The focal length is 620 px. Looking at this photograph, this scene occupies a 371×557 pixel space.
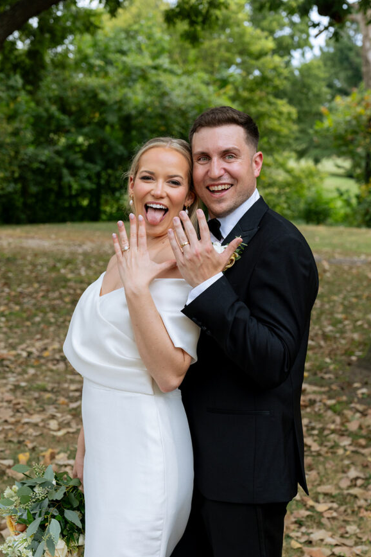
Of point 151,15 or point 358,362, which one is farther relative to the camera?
point 151,15

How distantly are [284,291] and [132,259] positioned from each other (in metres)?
0.54

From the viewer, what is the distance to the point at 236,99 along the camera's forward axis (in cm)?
2870

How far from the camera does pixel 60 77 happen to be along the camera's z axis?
23.0 metres

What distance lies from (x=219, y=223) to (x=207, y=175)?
0.65ft

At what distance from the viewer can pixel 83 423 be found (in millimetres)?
2417

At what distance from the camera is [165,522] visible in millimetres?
2196

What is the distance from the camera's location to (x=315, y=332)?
8.69 metres

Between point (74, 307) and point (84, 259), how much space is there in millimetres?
4049

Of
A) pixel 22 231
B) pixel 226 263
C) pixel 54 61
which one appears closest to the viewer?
pixel 226 263

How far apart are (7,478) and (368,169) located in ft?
66.2

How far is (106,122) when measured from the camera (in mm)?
23570

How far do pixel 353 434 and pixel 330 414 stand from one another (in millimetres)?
446

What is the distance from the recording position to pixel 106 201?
25484 mm

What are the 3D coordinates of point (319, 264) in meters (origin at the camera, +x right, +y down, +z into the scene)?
(2.91, -0.31, 13.35)

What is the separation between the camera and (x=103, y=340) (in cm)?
227

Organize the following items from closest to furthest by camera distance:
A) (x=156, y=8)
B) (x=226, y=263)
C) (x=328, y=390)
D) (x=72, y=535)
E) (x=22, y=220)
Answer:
(x=226, y=263), (x=72, y=535), (x=328, y=390), (x=22, y=220), (x=156, y=8)

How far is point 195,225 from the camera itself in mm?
2492

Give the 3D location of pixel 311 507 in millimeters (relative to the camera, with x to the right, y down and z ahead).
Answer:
(974, 1764, 4766)

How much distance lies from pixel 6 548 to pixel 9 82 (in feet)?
69.5

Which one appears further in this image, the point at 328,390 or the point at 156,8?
the point at 156,8

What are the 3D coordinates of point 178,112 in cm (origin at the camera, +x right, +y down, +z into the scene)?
(-25, -624, 2322)

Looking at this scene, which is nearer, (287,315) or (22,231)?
(287,315)
